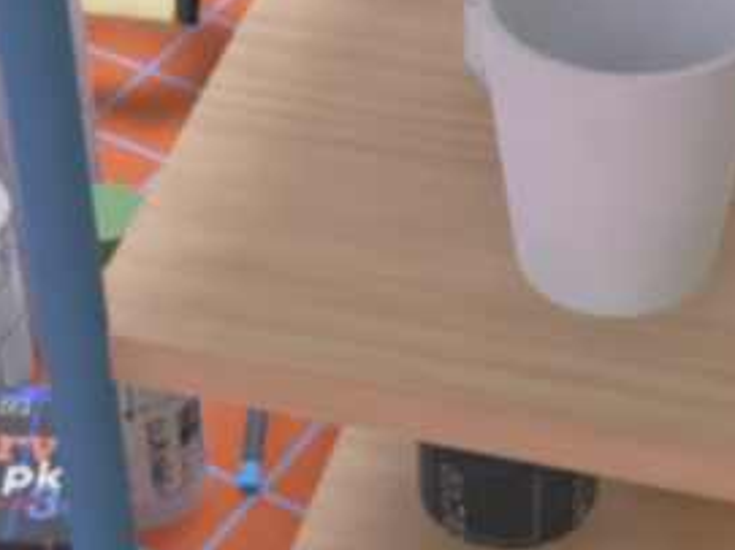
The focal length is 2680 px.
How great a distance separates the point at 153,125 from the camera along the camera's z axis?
46.25 inches

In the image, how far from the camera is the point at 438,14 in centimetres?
79.2

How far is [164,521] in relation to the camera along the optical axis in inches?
39.25

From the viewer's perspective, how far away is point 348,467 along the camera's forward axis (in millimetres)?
995

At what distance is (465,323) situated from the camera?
2.273 feet

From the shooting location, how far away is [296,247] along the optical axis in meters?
0.716
